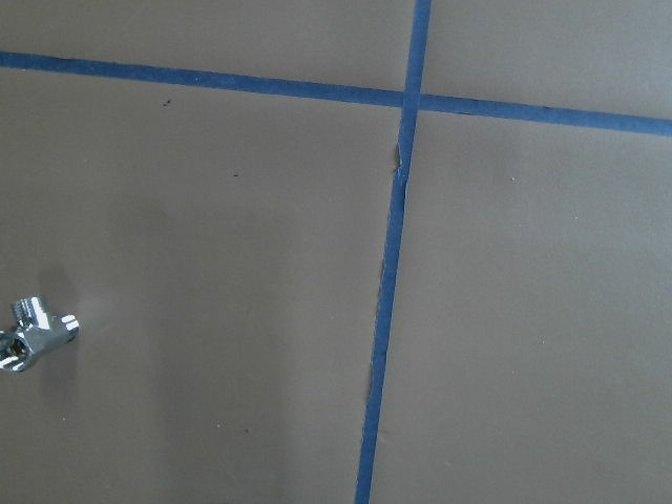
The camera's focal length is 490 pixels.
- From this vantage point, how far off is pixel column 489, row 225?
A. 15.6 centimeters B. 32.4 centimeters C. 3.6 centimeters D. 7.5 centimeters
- B.
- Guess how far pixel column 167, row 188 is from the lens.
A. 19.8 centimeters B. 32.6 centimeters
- B.
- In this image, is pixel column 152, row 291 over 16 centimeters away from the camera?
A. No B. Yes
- B.
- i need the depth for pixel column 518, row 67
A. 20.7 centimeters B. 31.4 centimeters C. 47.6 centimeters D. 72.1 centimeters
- B.
